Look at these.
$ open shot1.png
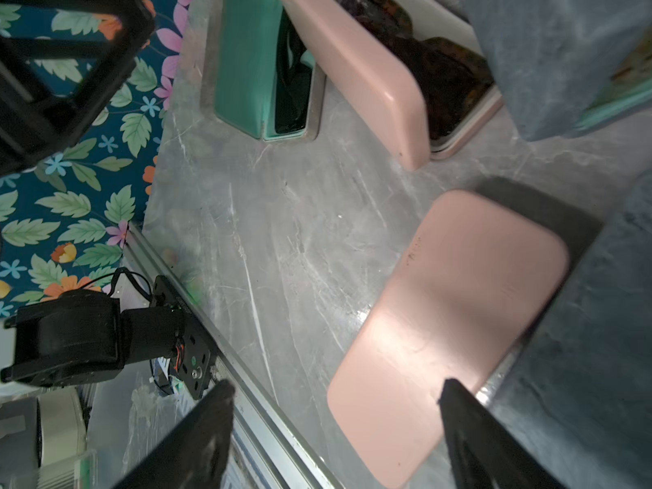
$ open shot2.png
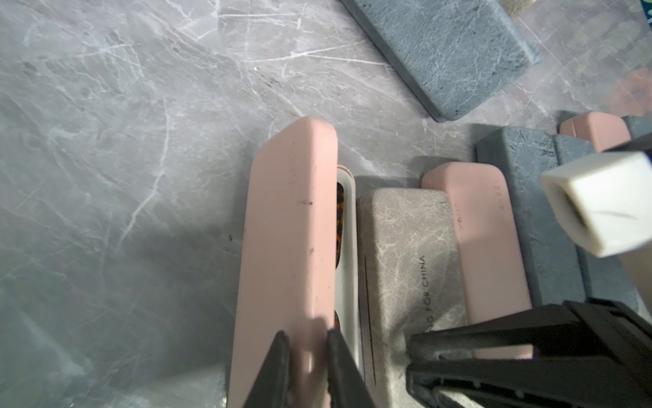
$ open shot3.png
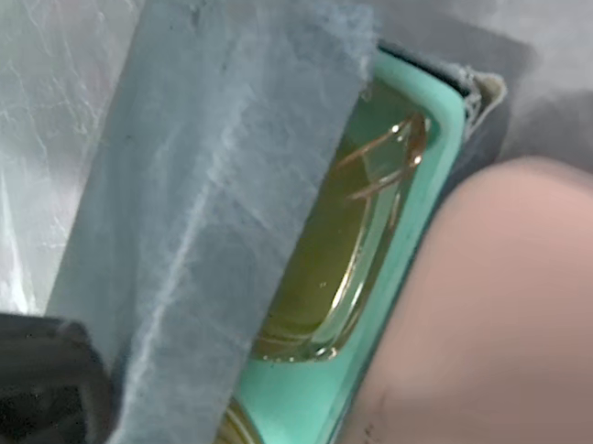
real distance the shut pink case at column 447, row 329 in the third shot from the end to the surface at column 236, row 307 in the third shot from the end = 23.9 centimeters
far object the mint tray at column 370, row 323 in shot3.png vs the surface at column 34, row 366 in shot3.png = the mint tray at column 370, row 323 in shot3.png
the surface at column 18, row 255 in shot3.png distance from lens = 20.0 centimeters
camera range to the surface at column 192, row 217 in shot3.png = 9.1 centimeters
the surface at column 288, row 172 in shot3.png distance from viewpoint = 9.2 centimeters
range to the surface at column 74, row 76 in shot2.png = 14.9 centimeters
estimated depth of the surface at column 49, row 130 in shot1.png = 11.1 centimeters
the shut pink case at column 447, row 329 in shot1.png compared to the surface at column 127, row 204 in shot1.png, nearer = the shut pink case at column 447, row 329 in shot1.png
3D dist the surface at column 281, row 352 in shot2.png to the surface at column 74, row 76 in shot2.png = 20.1 centimeters
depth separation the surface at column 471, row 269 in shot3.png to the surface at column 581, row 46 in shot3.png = 2.0 centimeters
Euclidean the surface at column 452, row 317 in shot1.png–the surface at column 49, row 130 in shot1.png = 20.0 centimeters
